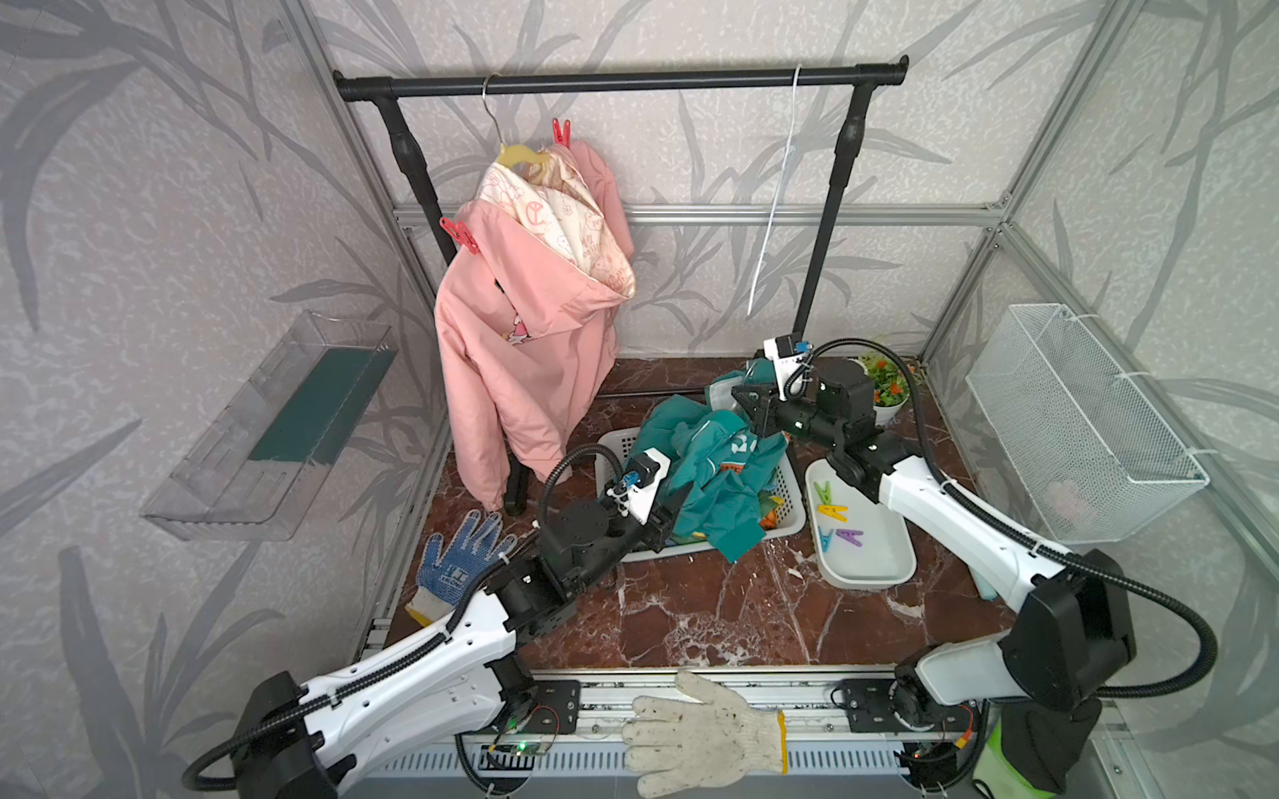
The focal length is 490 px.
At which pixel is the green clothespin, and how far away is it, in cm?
(826, 499), 96.7 cm
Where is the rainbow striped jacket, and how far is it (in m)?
(769, 503), 0.880 m
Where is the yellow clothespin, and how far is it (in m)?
(826, 509), 0.951 m
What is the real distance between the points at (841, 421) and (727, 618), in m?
0.43
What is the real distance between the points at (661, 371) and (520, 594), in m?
0.74
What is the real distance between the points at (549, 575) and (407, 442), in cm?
65.4
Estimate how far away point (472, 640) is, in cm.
49.5
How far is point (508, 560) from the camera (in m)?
0.59
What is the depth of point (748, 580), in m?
0.88
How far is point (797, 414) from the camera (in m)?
0.68
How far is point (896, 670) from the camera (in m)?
0.69
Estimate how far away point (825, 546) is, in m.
0.91
